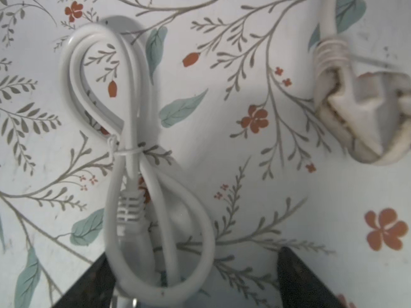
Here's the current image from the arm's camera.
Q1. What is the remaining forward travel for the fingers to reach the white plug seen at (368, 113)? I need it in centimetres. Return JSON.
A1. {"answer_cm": 0.9}

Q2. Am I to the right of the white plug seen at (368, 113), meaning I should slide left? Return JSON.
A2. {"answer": false}

